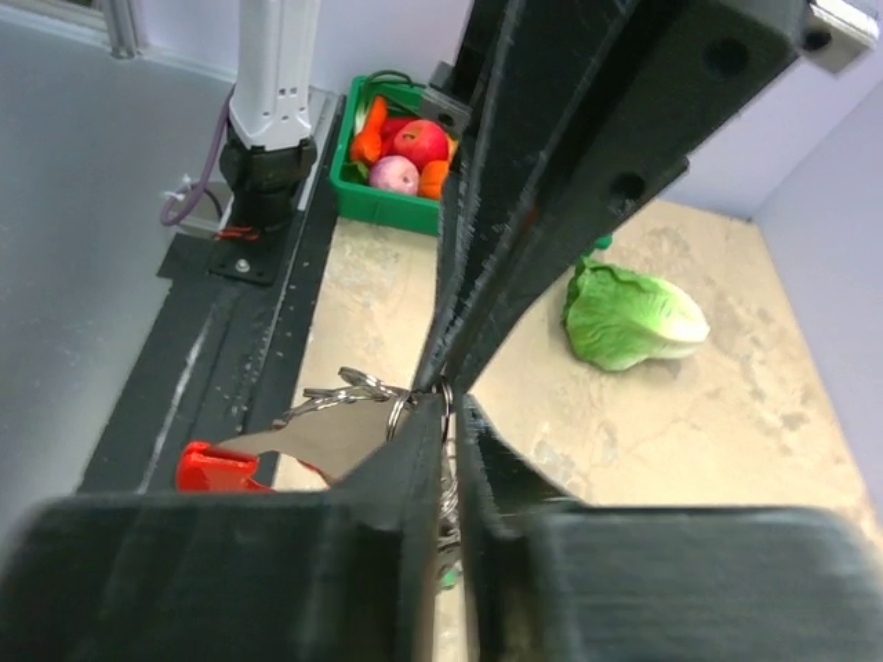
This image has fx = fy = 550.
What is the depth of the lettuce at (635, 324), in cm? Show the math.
Actual size ≈ 16.8 cm
Endpoints: (565, 304), (700, 344)
Size in pixels = sqrt((700 - 565)^2 + (344 - 304)^2) = 141 px
Distance from the camera = focal length * actual size / size in pixels = 550 * 16.8 / 141 = 65.5 cm
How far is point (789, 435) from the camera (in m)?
0.690
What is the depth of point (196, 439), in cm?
48.8
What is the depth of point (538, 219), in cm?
13.2
